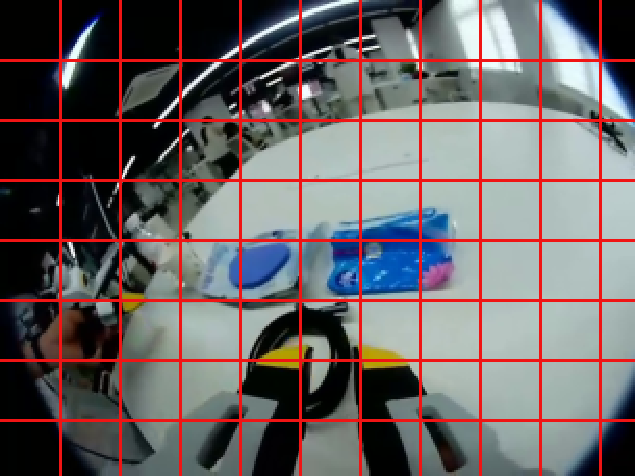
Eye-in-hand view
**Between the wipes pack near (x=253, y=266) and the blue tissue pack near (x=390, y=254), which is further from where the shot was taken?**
wipes pack

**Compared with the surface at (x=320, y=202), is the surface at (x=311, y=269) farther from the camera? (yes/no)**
No.

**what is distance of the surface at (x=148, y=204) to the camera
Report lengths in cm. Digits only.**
360.4

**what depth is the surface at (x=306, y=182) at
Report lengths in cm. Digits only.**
44.9

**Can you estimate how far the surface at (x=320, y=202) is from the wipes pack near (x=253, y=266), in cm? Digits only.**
16.0

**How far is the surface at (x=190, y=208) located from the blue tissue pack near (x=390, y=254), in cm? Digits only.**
452.6

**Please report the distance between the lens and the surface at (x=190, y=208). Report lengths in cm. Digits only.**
362.6

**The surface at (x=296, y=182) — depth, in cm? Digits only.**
47.1

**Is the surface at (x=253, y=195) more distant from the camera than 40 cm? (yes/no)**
Yes.

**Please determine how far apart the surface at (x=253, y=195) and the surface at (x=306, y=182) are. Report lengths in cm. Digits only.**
17.3

